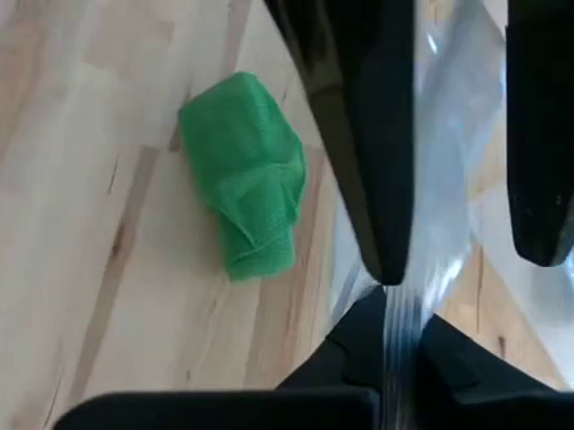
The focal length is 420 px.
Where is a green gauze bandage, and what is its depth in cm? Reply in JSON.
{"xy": [244, 148], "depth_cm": 23.4}
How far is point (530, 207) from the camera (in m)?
0.090
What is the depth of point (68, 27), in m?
0.247
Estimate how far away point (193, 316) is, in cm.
24.0
